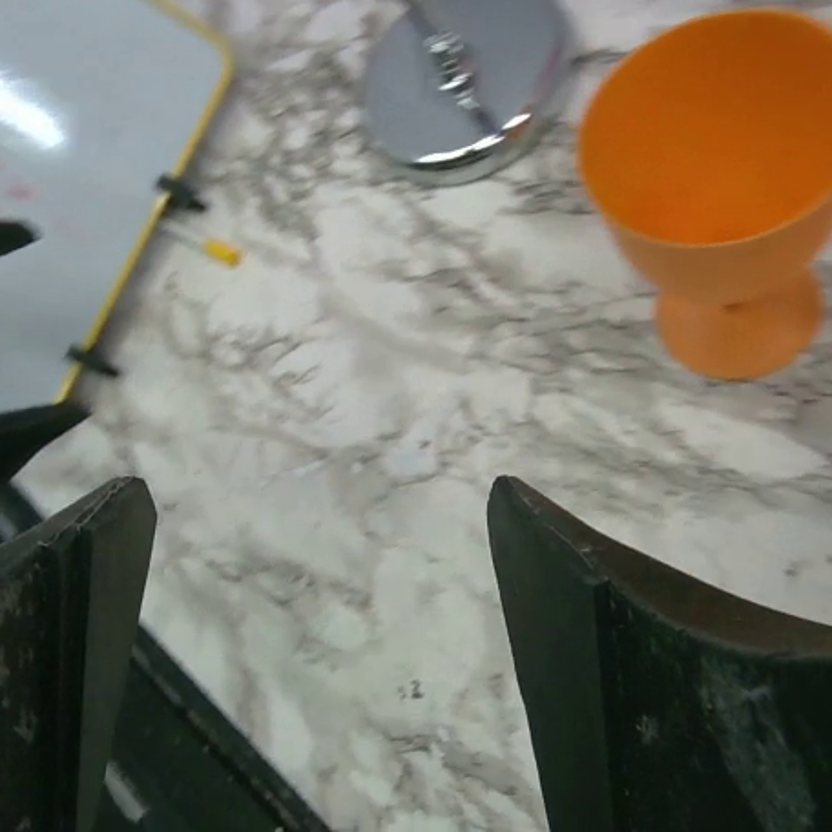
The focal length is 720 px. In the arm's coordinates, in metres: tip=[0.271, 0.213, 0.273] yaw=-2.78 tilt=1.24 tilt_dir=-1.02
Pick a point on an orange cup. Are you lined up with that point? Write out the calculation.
Orange cup: pixel (723, 139)
Going straight down, the gripper lands at: (577, 577)
Gap right in the image ≈ 0.096 m
Gap up in the image ≈ 0.146 m
Image right, in the arm's axes = (cos(yaw), sin(yaw)) = (cos(-2.78), sin(-2.78)) = (-0.935, -0.354)
Image up, in the arm's axes = (-sin(yaw), cos(yaw)) = (0.354, -0.935)
Move = gap right × image right + gap up × image up = 0.096 × (-0.935, -0.354) + 0.146 × (0.354, -0.935) = (-0.038, -0.170) m
Goal = tip + move = (0.271, 0.213) + (-0.038, -0.170) = (0.233, 0.043) m
Length of the move = √((-0.038)² + (-0.170)²) = 0.174 m
Lined up (within 0.02 m)? 0.174 ≥ 0.02, so no
